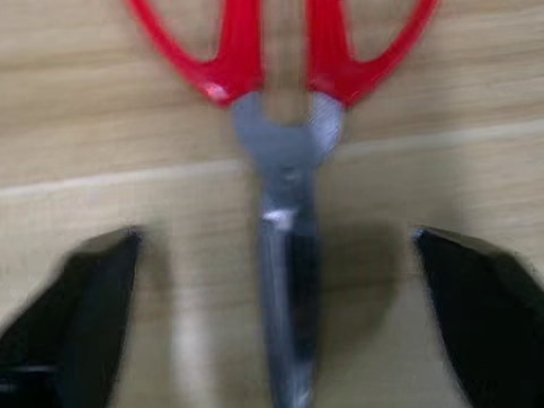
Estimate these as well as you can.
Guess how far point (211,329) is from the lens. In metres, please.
0.109 metres
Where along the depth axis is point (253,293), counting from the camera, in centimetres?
11.1 centimetres
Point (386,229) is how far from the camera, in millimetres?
116 millimetres
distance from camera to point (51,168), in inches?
4.5 inches
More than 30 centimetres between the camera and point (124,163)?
no
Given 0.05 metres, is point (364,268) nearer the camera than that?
no
